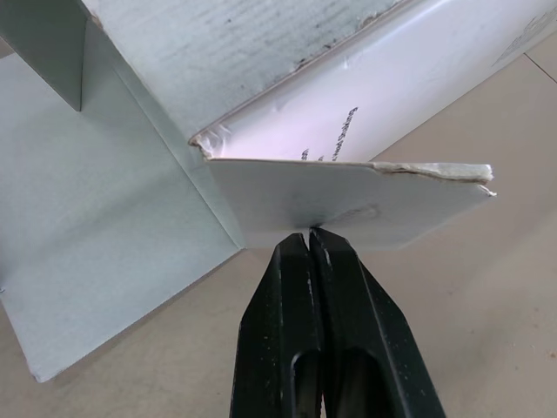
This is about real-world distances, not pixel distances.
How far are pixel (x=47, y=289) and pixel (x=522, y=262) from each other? 19.0 centimetres.
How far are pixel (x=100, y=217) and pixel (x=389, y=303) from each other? 12.4 centimetres.
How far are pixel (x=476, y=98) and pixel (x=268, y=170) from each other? 13.9 centimetres.
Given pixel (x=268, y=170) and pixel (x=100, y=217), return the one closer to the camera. Pixel (x=268, y=170).
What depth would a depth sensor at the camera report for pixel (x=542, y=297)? 13.1 centimetres.
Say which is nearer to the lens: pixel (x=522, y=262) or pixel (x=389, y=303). Pixel (x=389, y=303).
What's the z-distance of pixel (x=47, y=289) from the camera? 13.5 centimetres.
